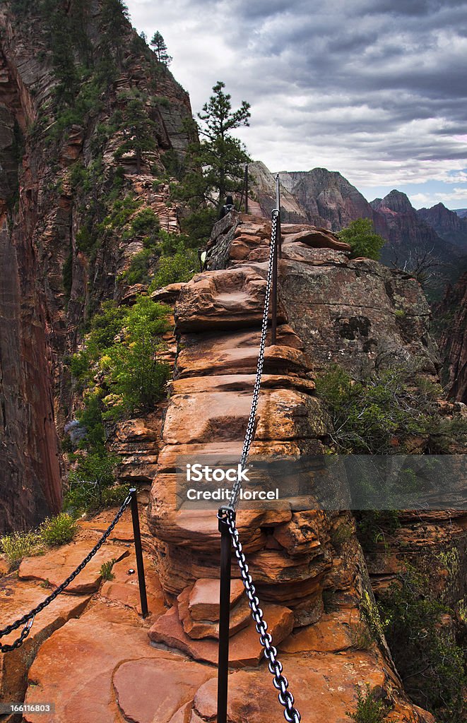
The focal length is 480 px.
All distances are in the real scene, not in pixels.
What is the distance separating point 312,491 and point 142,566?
1989 millimetres

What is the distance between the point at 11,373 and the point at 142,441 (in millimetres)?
26191

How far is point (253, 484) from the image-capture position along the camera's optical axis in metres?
4.89

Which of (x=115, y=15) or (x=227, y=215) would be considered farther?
(x=115, y=15)

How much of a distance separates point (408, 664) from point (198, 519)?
3.19 metres

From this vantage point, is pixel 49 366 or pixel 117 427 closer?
pixel 117 427

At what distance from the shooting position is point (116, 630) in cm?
482

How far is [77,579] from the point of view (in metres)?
5.97

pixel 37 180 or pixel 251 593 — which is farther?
pixel 37 180

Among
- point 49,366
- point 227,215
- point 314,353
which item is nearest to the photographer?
point 314,353

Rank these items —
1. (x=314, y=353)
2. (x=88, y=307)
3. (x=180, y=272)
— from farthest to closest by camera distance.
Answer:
(x=88, y=307), (x=180, y=272), (x=314, y=353)

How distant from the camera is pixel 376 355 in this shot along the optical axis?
848cm

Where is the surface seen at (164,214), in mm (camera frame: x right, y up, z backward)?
(-3269, 6992, -22719)

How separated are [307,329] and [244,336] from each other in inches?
74.5

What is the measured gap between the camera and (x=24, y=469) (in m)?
29.5

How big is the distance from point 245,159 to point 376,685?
65.8 ft

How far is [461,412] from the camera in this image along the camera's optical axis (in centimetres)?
813

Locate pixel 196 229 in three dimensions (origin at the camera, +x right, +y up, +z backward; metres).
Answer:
(-1.55, 5.50, -19.77)

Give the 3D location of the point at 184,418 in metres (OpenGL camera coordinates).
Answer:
(-0.60, -0.69, -5.82)

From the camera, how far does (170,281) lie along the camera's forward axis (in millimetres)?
15008

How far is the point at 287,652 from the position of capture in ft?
14.0

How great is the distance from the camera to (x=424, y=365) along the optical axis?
8664 millimetres

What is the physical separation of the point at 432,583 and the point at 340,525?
1978mm
